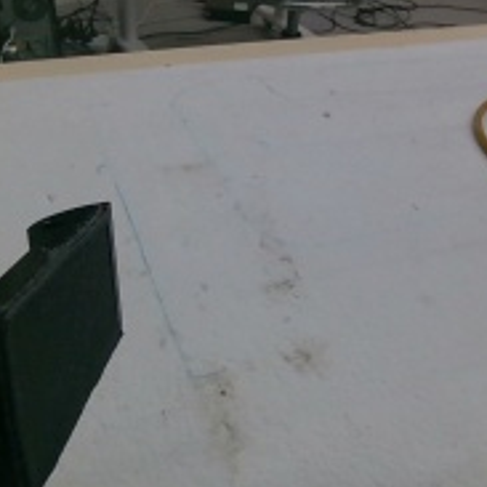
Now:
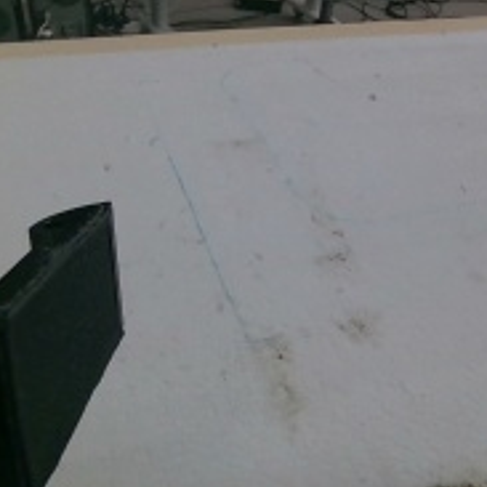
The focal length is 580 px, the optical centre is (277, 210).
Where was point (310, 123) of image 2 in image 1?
[261, 144]
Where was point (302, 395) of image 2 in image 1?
[244, 433]
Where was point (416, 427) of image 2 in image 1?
[361, 461]
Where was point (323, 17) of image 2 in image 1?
[289, 28]
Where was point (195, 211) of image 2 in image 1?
[140, 241]
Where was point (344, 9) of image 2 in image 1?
[313, 17]
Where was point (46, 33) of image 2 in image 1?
[11, 49]
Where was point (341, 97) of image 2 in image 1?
[295, 115]
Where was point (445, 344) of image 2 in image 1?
[393, 372]
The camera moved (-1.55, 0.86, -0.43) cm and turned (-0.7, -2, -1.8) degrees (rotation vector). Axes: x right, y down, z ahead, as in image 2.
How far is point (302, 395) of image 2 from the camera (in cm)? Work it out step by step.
Match in image 1: (244, 433)
Lens distortion: small
Without the rotation = (244, 433) rotated by (0.7, 2, 1.8) degrees = (258, 424)
Shift in x = 258 - 302 = -44 px
Pixels from centre = 258 - 277 = -19 px
Depth = (focal length * move right - pixels from centre * move ahead) / shift = (580 * (-1.55) - (-19) * (-0.43)) / (-44) = (-899 - 8.17) / (-44) = -907.17 / (-44) = 20.6 cm
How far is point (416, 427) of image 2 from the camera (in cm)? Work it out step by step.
Match in image 1: (361, 461)
Lens distortion: small
Without the rotation = (361, 461) rotated by (0.7, 2, 1.8) degrees = (373, 457)
Shift in x = 373 - 416 = -43 px
Pixels from centre = 373 - 277 = 96 px
Depth = (focal length * move right - pixels from centre * move ahead) / shift = (580 * (-1.55) - 96 * (-0.43)) / (-43) = (-899 - (-41.28)) / (-43) = -857.72 / (-43) = 19.9 cm
